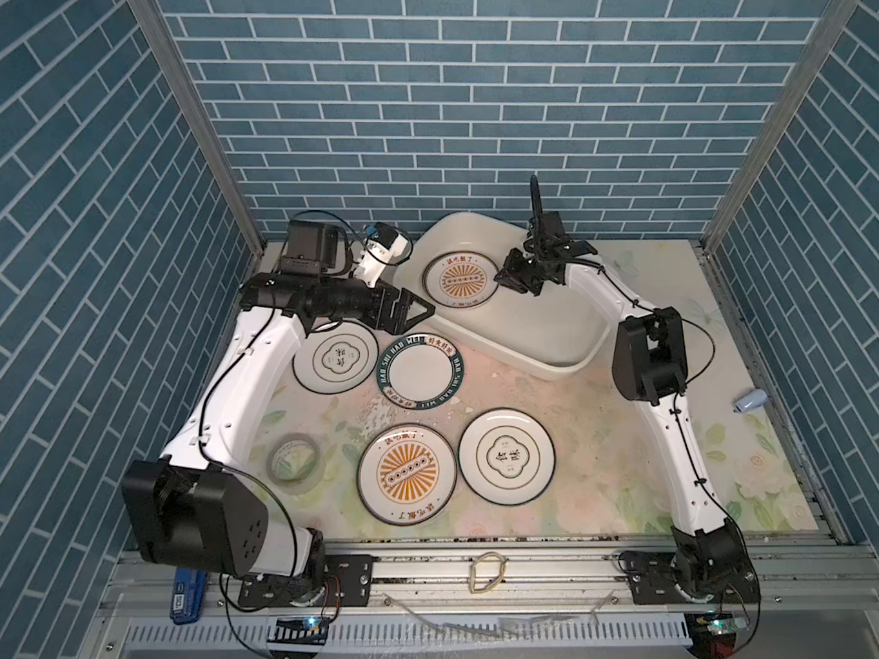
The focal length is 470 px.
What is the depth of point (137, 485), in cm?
40.2
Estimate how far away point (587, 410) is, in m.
0.945
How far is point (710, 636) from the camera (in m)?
0.724
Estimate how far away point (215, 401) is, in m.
0.455
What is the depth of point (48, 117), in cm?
63.9
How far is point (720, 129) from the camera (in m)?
1.025
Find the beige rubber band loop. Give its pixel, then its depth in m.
(490, 553), 0.800 m
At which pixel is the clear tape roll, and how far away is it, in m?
(295, 462), 0.877 m
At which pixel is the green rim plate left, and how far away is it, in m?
(417, 371), 0.995 m
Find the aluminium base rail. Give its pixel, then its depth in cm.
(825, 579), 77.6 cm
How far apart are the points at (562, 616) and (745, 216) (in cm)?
94.2
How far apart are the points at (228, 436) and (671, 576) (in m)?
0.707
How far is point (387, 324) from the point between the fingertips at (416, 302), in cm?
9.5
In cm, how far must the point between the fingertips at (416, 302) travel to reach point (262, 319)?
28.7
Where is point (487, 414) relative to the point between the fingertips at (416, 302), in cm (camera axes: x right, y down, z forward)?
12.1, 22.2, 14.7
